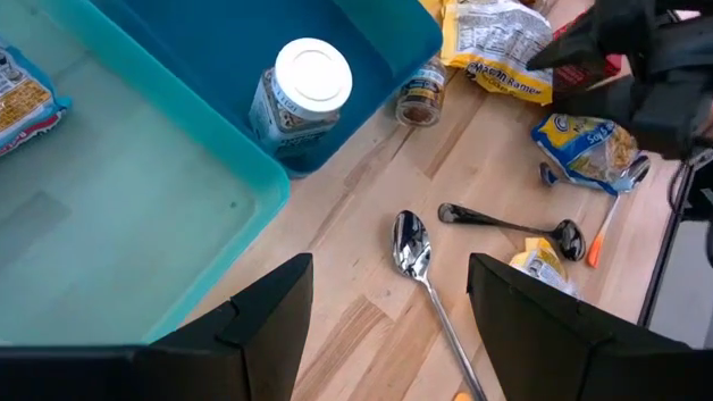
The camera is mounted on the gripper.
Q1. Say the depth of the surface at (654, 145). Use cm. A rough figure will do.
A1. Along the camera's viewing axis, the surface at (654, 145) is 29 centimeters out.

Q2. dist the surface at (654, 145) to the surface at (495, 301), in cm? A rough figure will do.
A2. The distance from the surface at (654, 145) to the surface at (495, 301) is 30 centimeters.

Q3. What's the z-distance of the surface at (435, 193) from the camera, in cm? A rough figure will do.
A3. The surface at (435, 193) appears at a camera distance of 36 centimeters.

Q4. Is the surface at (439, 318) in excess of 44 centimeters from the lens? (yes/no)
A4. No

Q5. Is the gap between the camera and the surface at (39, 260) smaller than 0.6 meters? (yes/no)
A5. Yes

